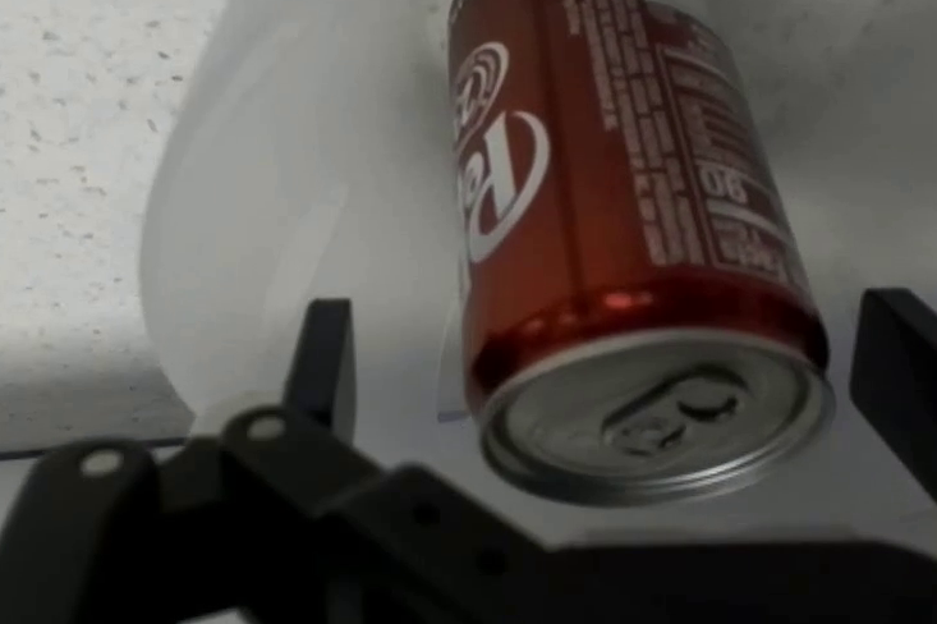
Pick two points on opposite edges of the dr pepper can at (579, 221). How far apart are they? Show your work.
Actual size: about 5.4 cm
Edges: (462, 261), (765, 160)
Apparent size = sqrt((765 - 462)^2 + (261 - 160)^2) = 319 px
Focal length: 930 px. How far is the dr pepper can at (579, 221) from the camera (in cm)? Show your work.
Depth = focal length * actual size / apparent size = 930 * 5.4 / 319 = 15.7 cm
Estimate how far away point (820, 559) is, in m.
0.091
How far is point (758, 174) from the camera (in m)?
0.155
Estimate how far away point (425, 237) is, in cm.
24.2
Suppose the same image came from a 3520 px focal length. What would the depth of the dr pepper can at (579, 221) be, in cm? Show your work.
Depth = focal length * actual size / apparent size = 3520 * 5.4 / 319 = 59.6 cm
